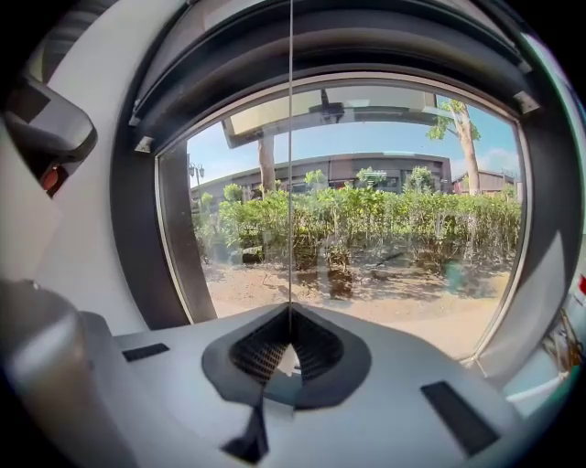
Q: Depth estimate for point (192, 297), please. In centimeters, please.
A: 39.2 centimeters.
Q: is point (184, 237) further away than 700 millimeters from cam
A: No.
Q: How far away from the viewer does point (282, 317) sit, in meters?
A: 0.093 meters.
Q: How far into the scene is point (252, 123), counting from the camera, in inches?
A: 17.5 inches.
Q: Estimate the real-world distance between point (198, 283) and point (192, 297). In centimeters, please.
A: 6.3 centimeters.
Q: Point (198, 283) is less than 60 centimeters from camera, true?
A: Yes.
